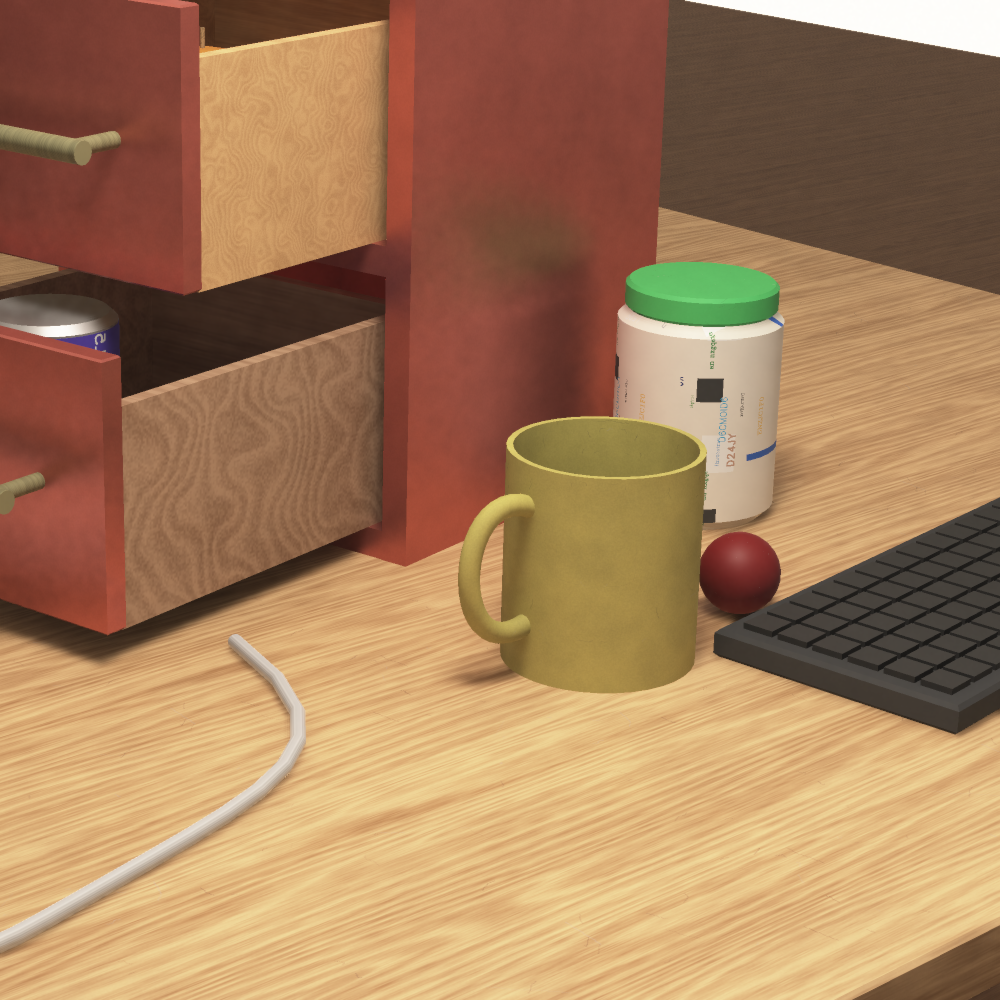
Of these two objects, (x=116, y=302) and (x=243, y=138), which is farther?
(x=116, y=302)

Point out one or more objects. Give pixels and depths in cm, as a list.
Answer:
- ball [739, 572]: 123.2 cm

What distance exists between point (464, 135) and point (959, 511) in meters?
0.354

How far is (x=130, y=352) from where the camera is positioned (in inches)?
55.40

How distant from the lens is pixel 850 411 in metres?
1.574

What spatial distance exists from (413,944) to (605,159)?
55.7cm

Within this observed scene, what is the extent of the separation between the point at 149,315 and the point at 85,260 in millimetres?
227

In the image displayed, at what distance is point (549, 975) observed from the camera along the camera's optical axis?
0.923 meters

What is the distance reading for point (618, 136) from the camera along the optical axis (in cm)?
137.8

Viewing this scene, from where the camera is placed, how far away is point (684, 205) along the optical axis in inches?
189.20

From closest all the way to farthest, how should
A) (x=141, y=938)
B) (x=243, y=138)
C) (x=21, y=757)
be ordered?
1. (x=141, y=938)
2. (x=21, y=757)
3. (x=243, y=138)

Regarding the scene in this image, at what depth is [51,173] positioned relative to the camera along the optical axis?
118.5 centimetres

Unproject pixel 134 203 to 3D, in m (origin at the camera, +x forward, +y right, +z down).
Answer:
(1.159, -0.163, -0.133)

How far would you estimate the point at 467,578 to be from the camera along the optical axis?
1.134 metres

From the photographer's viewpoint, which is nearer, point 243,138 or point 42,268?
point 243,138

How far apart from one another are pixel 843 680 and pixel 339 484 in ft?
0.916

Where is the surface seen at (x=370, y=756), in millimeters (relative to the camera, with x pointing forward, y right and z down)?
(1091, -54, 108)

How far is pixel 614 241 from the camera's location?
139.7 cm
